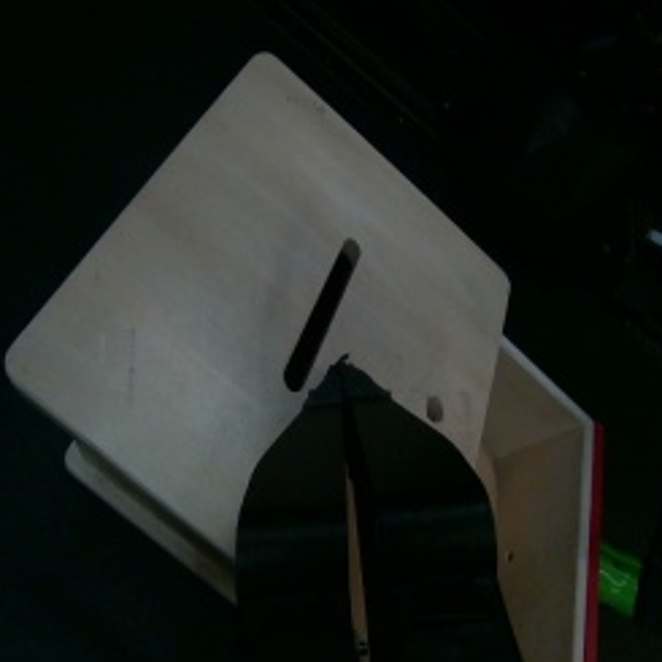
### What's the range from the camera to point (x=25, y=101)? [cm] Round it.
25

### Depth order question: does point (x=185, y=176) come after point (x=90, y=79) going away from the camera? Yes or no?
No.

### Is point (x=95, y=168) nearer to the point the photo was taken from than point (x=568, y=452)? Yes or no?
No.

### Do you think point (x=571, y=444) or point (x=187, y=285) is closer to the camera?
point (x=187, y=285)

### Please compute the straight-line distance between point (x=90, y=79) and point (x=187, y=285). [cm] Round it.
20

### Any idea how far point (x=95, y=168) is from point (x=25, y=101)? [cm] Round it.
5

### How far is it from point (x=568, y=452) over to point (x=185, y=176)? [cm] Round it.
20

